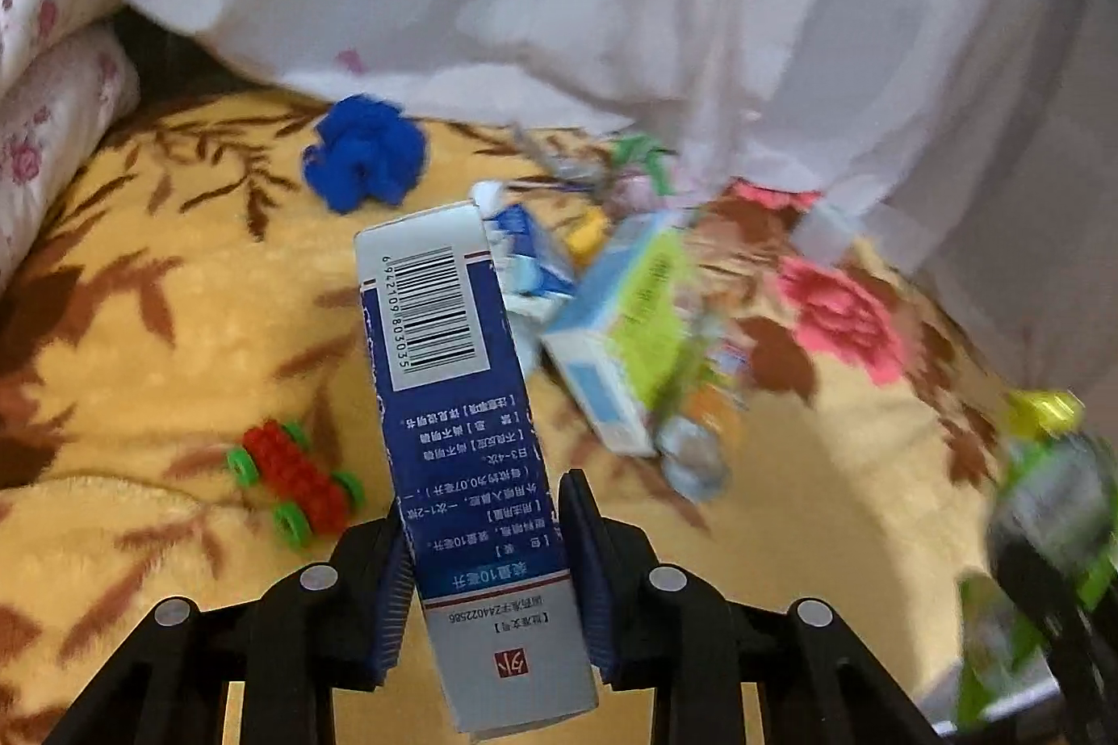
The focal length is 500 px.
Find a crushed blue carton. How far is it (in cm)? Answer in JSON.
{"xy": [494, 583], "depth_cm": 9.0}
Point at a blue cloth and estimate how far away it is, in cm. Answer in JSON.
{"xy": [373, 150], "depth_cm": 31.7}
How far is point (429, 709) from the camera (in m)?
0.15
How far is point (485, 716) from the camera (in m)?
0.08
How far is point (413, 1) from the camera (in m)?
0.38
